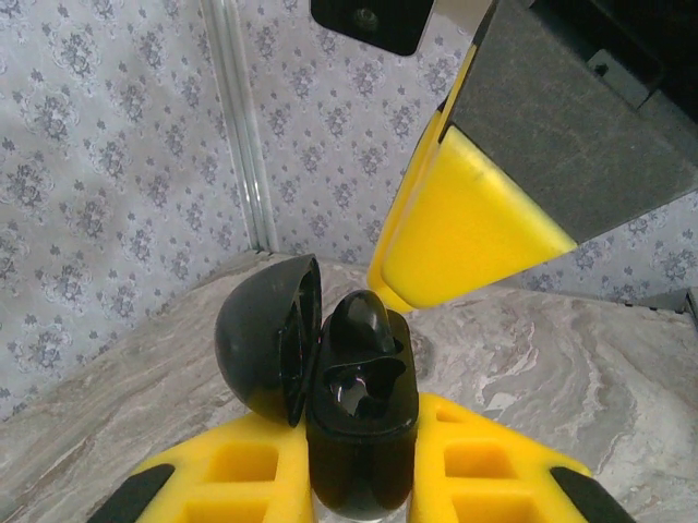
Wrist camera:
Input: Check if point (272,240) is closer to camera than point (175,175). Write 1 for yes and 0 for no.
Output: 0
Input: In the actual world, point (191,343) is how far from point (257,254)? In cm, please.
Output: 27.8cm
Input: Camera-to-point (191,343) range? In cm, please.
Output: 57.4cm
Input: What depth would a depth sensor at the camera report for point (674,56)? In cm, please.
Output: 7.8cm
